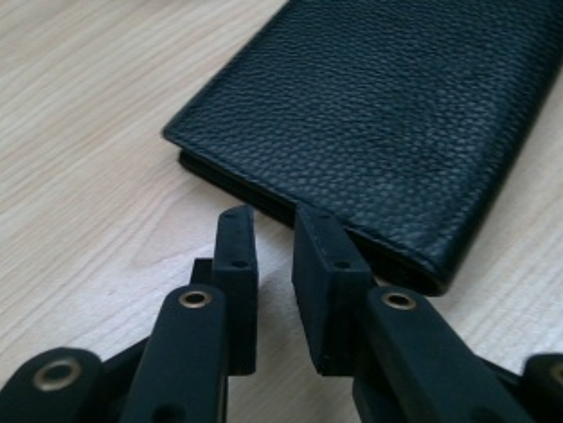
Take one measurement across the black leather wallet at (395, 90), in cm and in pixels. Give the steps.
True size ≈ 9.7 cm
Edge pixels: (268, 23), (516, 154)
Size in the image = √((516 − 268)² + (154 − 23)²) = 280 px
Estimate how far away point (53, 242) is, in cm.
13.5
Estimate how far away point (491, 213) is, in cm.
11.7
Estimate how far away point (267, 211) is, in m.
0.13
